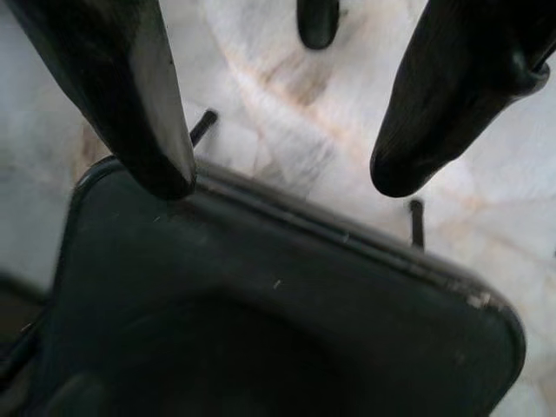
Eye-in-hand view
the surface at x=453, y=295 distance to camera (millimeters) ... 250
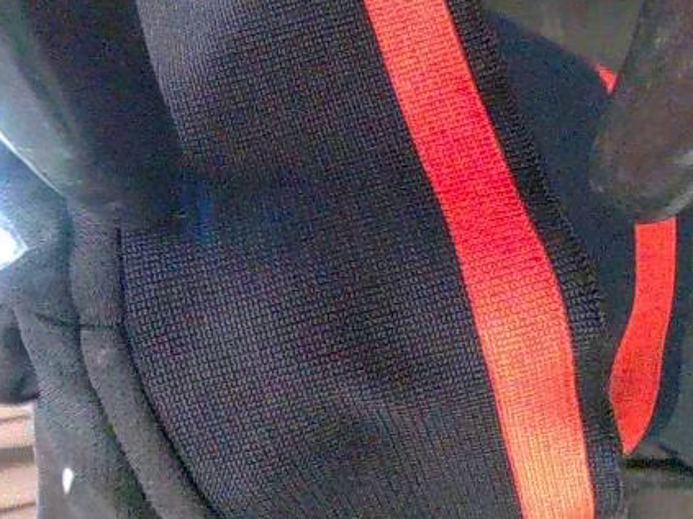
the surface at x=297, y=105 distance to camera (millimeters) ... 107
